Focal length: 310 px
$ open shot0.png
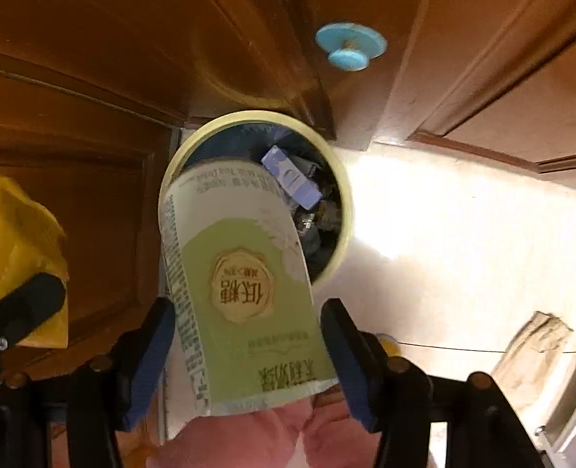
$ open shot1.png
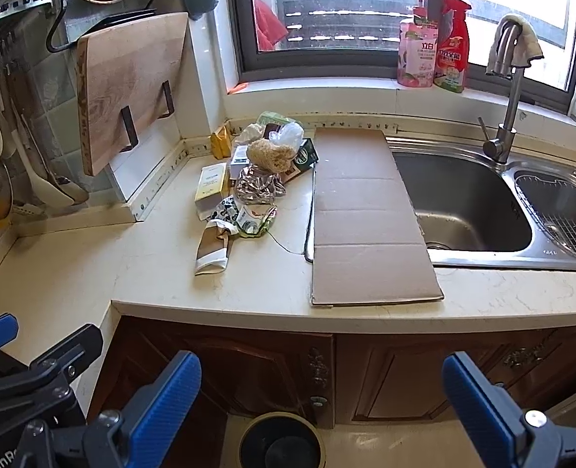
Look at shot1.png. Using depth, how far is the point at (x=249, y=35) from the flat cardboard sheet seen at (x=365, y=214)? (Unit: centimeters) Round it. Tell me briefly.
Approximately 67 cm.

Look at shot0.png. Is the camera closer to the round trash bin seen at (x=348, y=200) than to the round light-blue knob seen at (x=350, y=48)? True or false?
false

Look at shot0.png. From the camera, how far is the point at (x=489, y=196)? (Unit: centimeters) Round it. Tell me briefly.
Maybe 49 cm.

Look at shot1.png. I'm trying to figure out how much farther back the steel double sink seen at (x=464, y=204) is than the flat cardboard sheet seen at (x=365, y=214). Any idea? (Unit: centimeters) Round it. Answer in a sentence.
The steel double sink seen at (x=464, y=204) is farther by 22 cm.

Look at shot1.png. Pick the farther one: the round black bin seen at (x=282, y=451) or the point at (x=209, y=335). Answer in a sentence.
My answer is the round black bin seen at (x=282, y=451).

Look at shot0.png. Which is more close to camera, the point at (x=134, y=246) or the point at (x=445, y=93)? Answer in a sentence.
The point at (x=445, y=93) is in front.

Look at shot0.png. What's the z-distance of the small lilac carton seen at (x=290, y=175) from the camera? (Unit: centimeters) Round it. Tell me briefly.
Estimated at 45 cm.

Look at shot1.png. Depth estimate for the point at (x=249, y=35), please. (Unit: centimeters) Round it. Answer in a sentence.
I'd say 75 cm.

